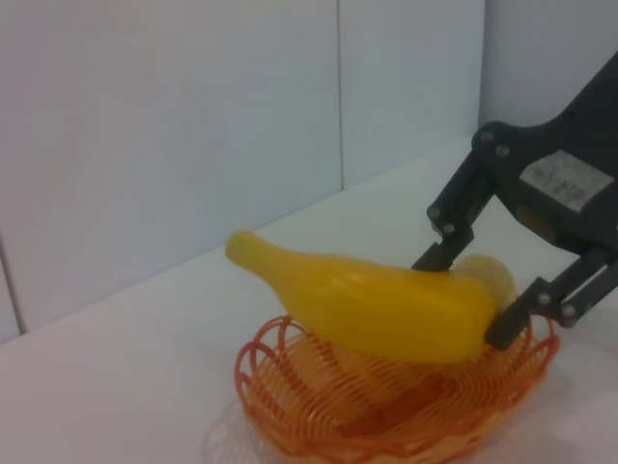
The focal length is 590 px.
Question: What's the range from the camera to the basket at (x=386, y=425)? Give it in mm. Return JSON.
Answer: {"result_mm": 311}

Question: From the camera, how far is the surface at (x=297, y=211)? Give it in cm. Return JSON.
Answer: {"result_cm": 63.2}

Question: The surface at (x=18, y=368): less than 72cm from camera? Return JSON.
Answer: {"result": true}

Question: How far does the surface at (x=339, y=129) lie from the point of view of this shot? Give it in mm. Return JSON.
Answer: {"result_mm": 654}

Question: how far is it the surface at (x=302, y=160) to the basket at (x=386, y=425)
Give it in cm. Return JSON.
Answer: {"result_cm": 35.8}

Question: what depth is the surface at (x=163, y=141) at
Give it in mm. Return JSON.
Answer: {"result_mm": 475}

